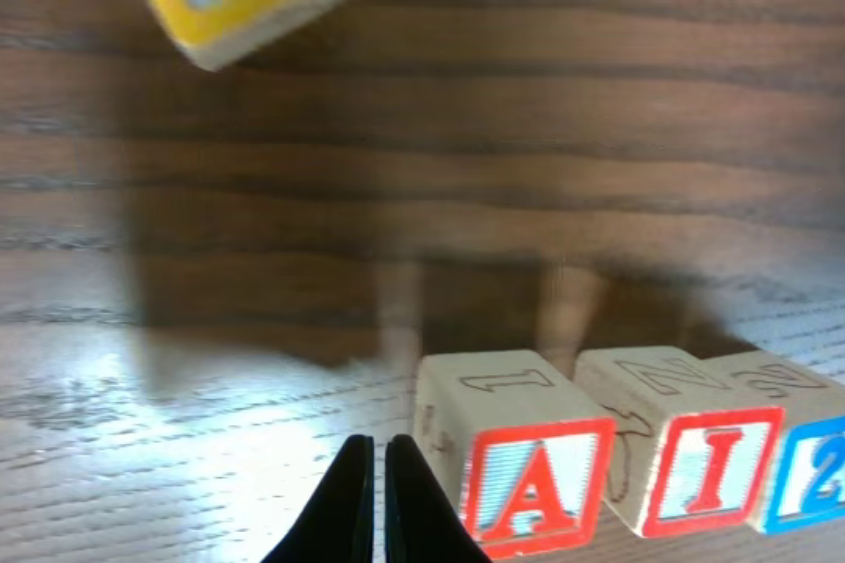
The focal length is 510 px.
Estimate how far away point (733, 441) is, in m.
0.10
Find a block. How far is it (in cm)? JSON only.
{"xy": [697, 429], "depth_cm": 9.9}
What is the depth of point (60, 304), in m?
0.09
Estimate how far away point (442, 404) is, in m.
0.10
